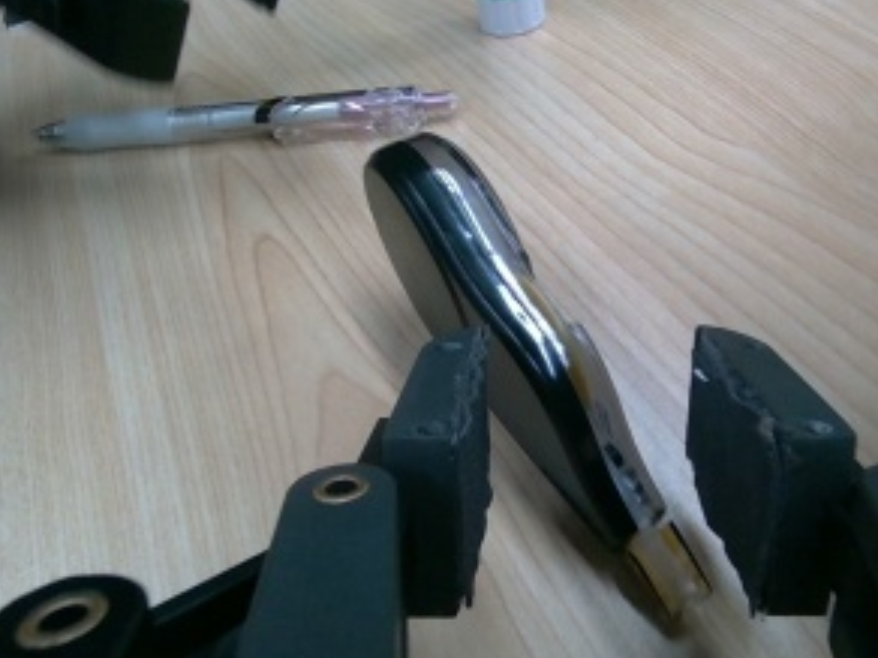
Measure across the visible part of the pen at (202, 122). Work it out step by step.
True size ~ 14.7 cm
Edge pixels: (34, 133), (454, 108)
Apparent size = sqrt((454 - 34)**2 + (133 - 108)**2) = 421 px
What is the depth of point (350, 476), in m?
0.07
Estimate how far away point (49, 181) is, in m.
0.22
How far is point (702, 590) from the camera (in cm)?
10.8
